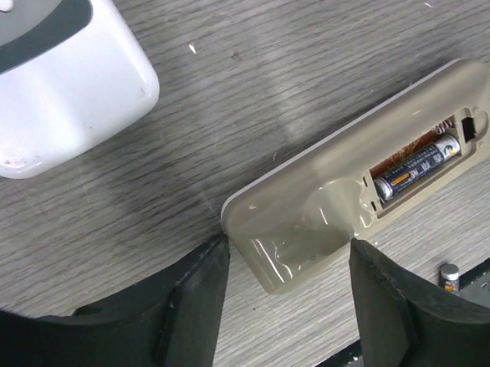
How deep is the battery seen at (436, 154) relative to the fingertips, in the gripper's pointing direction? 3 centimeters
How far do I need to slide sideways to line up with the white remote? left: 6 centimeters
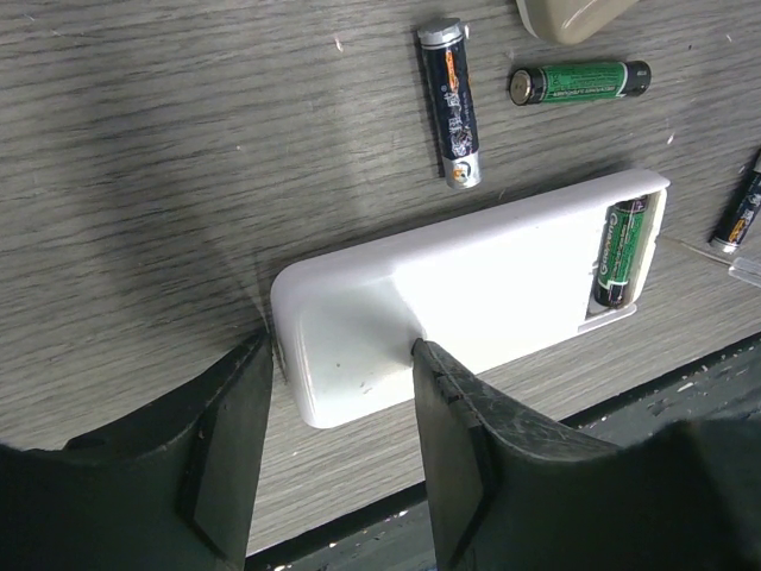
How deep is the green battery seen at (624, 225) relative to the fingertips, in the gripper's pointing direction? 4 centimeters
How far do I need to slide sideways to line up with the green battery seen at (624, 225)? right: 9 centimeters
